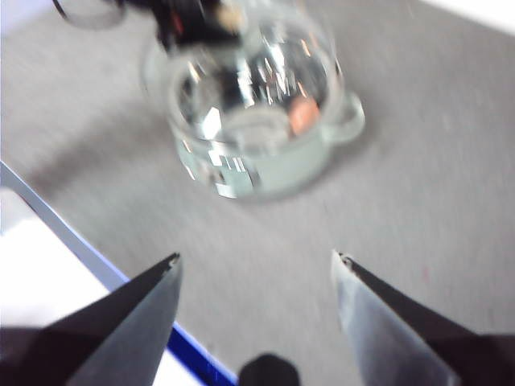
the egg @ (303, 116) L/R - right
end effector to the egg @ (303, 116) axial - 0.415 m
